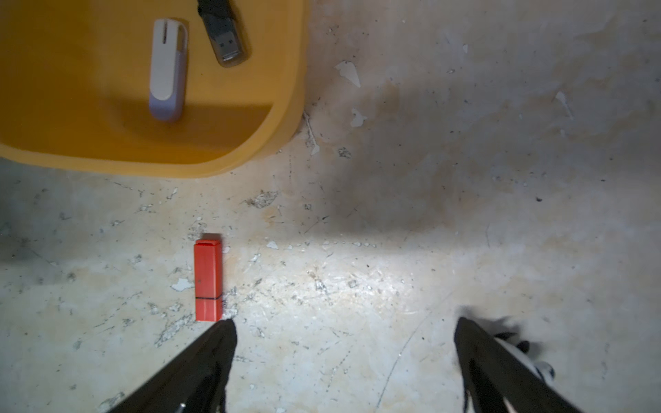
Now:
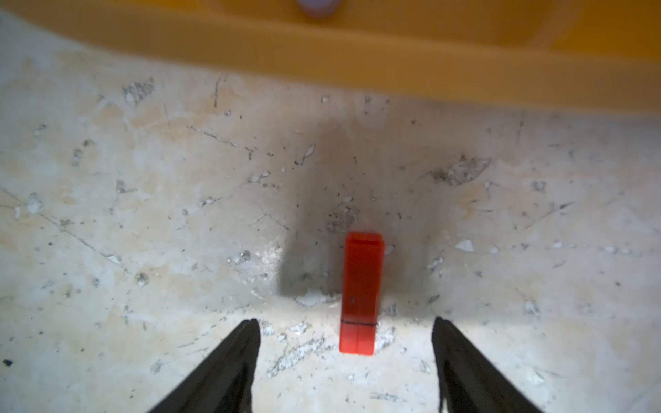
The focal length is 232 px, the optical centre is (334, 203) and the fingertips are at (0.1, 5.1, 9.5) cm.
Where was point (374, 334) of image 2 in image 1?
[221, 308]
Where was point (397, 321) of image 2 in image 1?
[238, 299]
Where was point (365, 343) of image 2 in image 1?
[211, 313]
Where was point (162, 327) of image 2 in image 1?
[83, 312]
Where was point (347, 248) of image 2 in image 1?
[194, 249]
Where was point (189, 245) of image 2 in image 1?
[103, 252]
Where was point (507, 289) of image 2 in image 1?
[303, 272]
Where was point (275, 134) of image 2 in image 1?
[155, 182]
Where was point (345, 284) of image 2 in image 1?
[195, 272]
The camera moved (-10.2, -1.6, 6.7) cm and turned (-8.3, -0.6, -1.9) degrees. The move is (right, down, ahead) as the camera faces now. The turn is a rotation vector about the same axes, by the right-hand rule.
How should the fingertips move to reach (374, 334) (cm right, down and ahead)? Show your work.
Match in image 1: (221, 308)
Lens distortion: small
Without the rotation = (221, 308) rotated by (8.3, 0.6, 1.9) degrees = (227, 266)
Disparity in x = 227 - 374 = -147 px
Pixels from centre = 227 - 334 = -107 px
Depth = (focal length · move right - pixels from centre · move ahead) / disparity = (232 · (-10.2) - (-107) · 6.7) / (-147) = (-2366.4 - (-716.9)) / (-147) = -1649.5 / (-147) = 11.2 cm
Right of the camera ≈ 1.9 cm
Down from the camera ≈ 5.9 cm
Offset = (right, down, depth) - fingertips = (1.9, 5.9, 11.2) - (0.1, 5.1, 9.5) = (1.8, 0.8, 1.7) cm
Between the fingers? maybe
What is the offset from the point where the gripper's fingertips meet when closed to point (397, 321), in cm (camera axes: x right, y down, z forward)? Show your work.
Match in image 1: (238, 299)
Lens distortion: small
Without the rotation = (238, 299) rotated by (8.3, 0.6, 1.9) degrees = (243, 258)
Disparity in x = 243 - 397 = -154 px
Pixels from centre = 243 - 334 = -91 px
Depth = (focal length · move right - pixels from centre · move ahead) / disparity = (232 · (-10.2) - (-91) · 6.7) / (-154) = (-2366.4 - (-609.7)) / (-154) = -1756.7 / (-154) = 11.4 cm
Right of the camera ≈ 3.1 cm
Down from the camera ≈ 5.4 cm
Offset = (right, down, depth) - fingertips = (3.1, 5.4, 11.4) - (0.1, 5.1, 9.5) = (3.0, 0.3, 1.9) cm
Between the fingers? no
